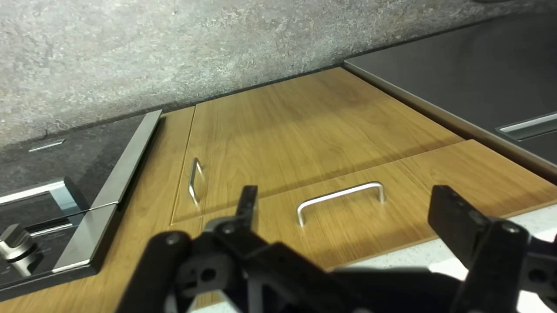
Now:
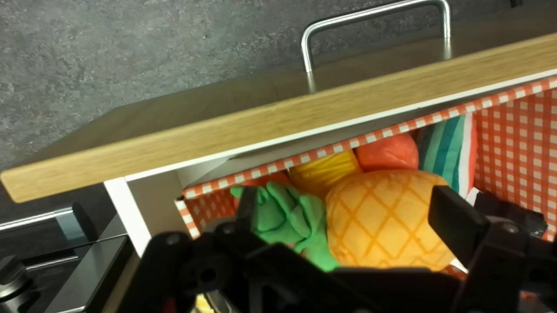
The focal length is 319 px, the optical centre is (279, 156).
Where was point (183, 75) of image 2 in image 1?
[154, 51]
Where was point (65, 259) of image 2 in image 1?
[62, 226]
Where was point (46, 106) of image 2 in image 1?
[16, 84]
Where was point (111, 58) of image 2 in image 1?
[80, 35]
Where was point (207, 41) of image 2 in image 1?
[177, 18]
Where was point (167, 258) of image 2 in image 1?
on the gripper
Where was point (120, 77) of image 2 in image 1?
[90, 54]
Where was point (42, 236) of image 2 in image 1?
[37, 208]
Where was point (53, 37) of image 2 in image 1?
[17, 13]
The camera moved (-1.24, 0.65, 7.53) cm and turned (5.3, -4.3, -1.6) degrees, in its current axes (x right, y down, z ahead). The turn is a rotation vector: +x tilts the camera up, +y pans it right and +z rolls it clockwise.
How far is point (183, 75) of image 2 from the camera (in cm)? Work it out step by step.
In image 1: (154, 51)
Lens distortion: small
Corrected for the turn = (154, 51) rotated by (-5.3, 4.3, 1.6) degrees = (186, 82)
Shift in y = 82 - 75 = 7 px, too small to triangulate
Depth by eye ~ 100.8 cm
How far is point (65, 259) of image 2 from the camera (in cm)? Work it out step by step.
In image 1: (62, 226)
Lens distortion: small
Corrected for the turn = (62, 226) rotated by (-5.3, 4.3, 1.6) degrees = (89, 248)
Shift in x = 89 - 65 = 24 px
Pixels from centre = 89 - 279 = -190 px
Depth = (focal length * move right - pixels from centre * move ahead) / shift = (319 * (-1.24) - (-190) * 7.53) / 24 = (-395.56 - (-1430.7)) / 24 = 1035.14 / 24 = 43.1 cm
